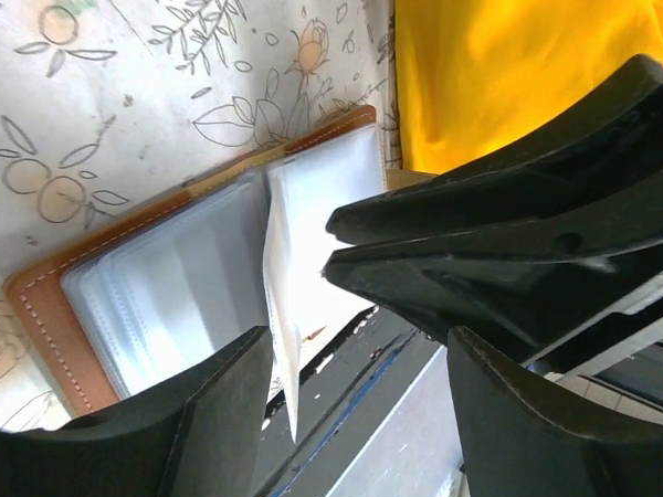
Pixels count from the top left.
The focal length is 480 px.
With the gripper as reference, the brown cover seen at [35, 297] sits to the left.
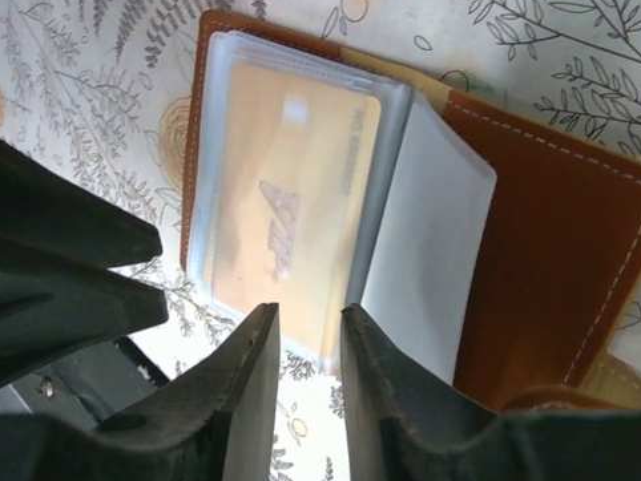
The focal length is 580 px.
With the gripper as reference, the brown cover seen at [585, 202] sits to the right.
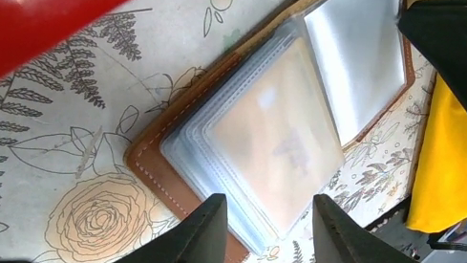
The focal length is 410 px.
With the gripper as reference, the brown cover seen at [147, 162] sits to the left.
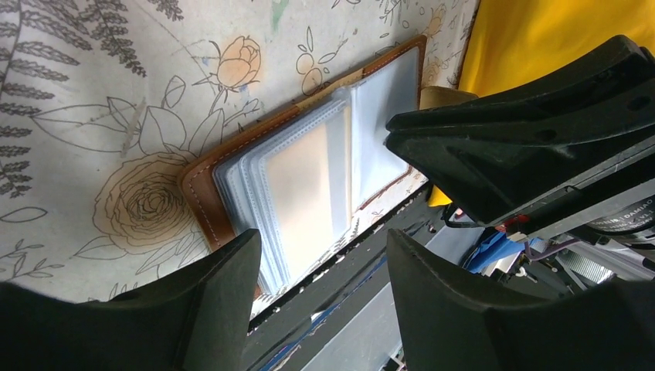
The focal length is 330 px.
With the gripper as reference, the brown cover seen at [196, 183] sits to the left.
